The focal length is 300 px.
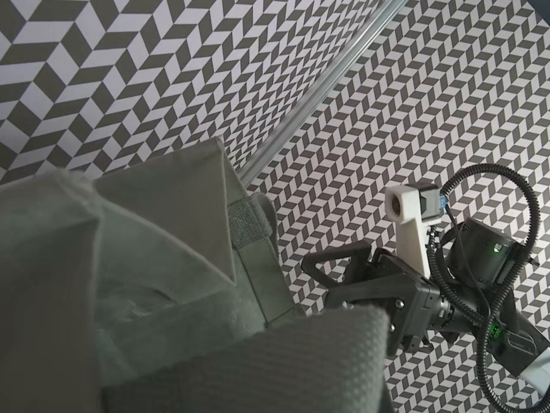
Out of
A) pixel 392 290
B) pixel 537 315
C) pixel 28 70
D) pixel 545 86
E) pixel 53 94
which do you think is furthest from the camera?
pixel 537 315

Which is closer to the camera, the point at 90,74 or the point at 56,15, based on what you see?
the point at 56,15

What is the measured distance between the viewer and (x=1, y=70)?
0.259m

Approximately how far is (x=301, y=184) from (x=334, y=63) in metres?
0.274

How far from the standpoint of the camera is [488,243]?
10.50 inches

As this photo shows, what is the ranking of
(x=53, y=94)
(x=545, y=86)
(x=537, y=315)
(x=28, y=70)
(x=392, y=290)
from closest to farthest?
(x=392, y=290)
(x=28, y=70)
(x=53, y=94)
(x=545, y=86)
(x=537, y=315)

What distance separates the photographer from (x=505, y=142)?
57.7 cm

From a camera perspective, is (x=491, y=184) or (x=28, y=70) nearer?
(x=28, y=70)

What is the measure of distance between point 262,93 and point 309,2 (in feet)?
0.529

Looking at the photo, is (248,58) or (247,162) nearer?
(248,58)

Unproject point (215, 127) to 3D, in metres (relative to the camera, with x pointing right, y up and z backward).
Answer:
(-0.089, 0.121, -0.516)

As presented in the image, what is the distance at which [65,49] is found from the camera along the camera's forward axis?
0.273 metres

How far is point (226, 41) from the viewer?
38.2 centimetres

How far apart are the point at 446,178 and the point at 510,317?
42.6cm

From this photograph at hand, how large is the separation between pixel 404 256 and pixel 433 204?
0.056 metres

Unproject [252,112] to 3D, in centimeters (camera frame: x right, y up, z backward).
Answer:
(-3.4, 16.3, -57.3)

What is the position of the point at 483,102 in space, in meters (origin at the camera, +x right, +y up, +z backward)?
(0.471, 0.222, -0.583)

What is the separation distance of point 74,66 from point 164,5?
9.0 cm

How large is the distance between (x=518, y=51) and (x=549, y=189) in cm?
30.1

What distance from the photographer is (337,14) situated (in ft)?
1.682

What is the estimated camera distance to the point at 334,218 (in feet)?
2.369

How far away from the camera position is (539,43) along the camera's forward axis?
1.747 ft

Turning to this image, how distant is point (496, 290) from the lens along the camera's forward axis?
10.67 inches
